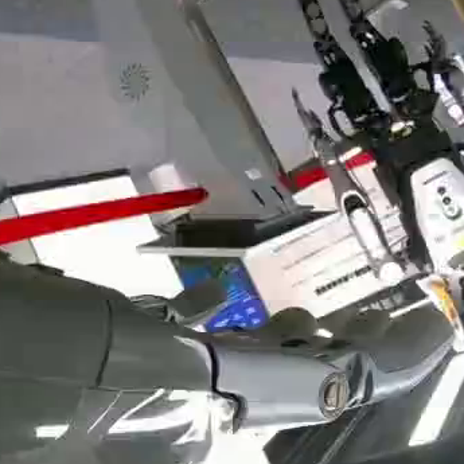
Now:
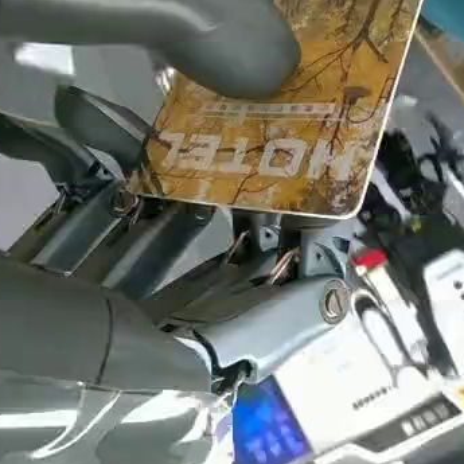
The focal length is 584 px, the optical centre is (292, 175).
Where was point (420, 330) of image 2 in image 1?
[402, 227]
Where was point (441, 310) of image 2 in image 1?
[423, 211]
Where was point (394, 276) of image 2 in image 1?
[380, 175]
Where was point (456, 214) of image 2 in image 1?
[444, 123]
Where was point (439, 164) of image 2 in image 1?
[431, 74]
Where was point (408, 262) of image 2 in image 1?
[396, 166]
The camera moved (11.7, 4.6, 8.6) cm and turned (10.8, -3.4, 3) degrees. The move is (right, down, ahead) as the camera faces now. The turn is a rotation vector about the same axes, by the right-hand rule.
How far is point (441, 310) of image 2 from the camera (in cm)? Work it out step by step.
Match in image 1: (423, 211)
Lens distortion: small
Corrected for the turn = (423, 211) rotated by (-10.8, 3.4, -3) degrees = (469, 317)
Parallax in x = 469 - 441 = 28 px
Pixels from centre = 469 - 292 = 177 px
Depth = (focal length * move right - pixels from centre * move ahead) / parallax = (584 * 11.7 - 177 * 8.6) / 28 = (6832.8 - 1522.2) / 28 = 5310.6 / 28 = 189.7 cm
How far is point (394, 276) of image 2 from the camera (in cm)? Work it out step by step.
Match in image 1: (380, 175)
Lens distortion: small
Corrected for the turn = (380, 175) rotated by (-10.8, 3.4, -3) degrees = (421, 281)
Parallax in x = 421 - 394 = 27 px
Pixels from centre = 421 - 292 = 129 px
Depth = (focal length * move right - pixels from centre * move ahead) / parallax = (584 * 11.7 - 129 * 8.6) / 27 = (6832.8 - 1109.4) / 27 = 5723.4 / 27 = 212.0 cm
